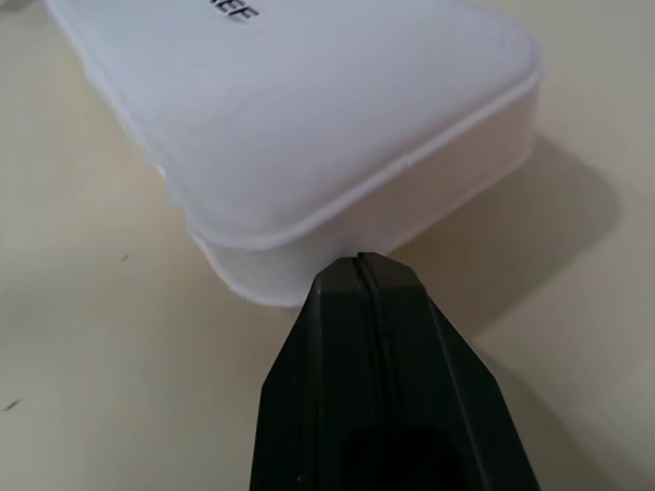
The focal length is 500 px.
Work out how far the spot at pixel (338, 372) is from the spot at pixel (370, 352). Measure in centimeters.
roughly 0.5 centimeters
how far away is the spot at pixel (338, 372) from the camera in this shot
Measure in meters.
About 0.061 meters from the camera.
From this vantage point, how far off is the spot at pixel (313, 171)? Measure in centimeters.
8.6 centimeters or so.
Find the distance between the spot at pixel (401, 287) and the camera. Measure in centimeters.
Around 7.3 centimeters.
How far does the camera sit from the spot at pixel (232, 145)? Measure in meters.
It's 0.093 meters away.
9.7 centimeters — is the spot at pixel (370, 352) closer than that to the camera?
yes
